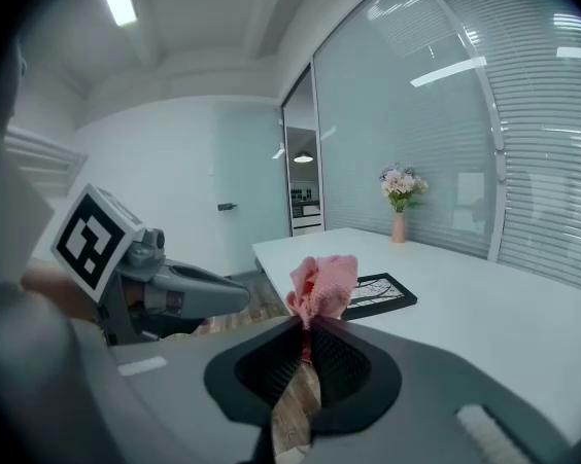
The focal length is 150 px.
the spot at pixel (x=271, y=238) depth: 2.09 m.
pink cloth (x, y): (x=326, y=284)
